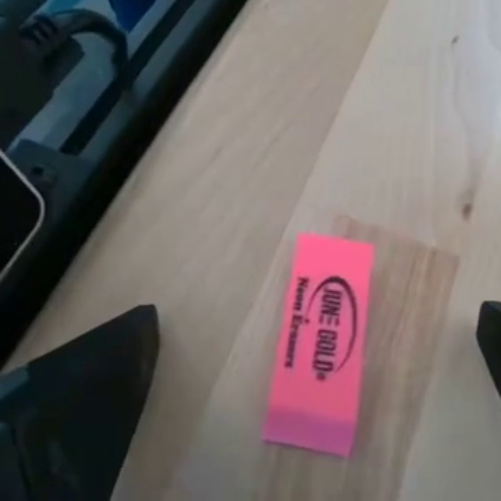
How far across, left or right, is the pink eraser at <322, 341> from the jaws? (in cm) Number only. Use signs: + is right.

-0.1

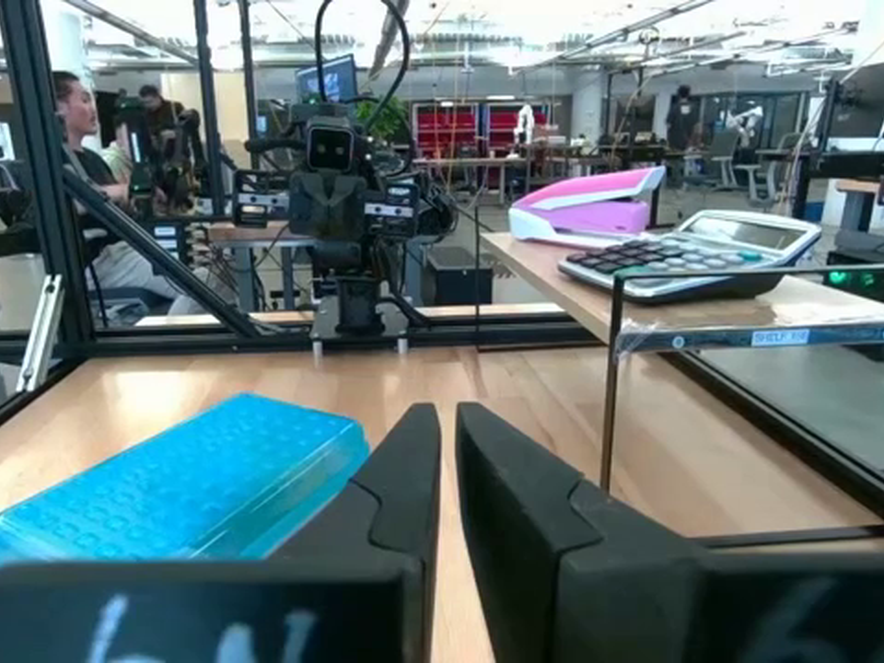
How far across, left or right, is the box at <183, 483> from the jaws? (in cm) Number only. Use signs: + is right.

-14.0

